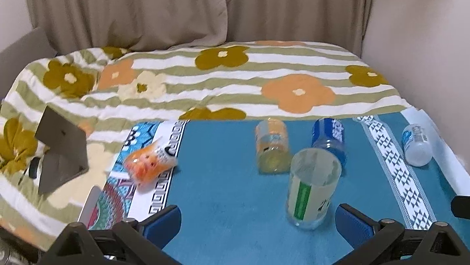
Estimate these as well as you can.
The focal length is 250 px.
Input: To reach the white cup at (416,145) from the image centre, should the gripper move away from or towards the image's right edge?
Output: towards
Input: To keep the small orange cup at (149,165) from colliding with the blue cup at (328,137), which sideways direction in the image should it not be moved, right or left?
Output: right
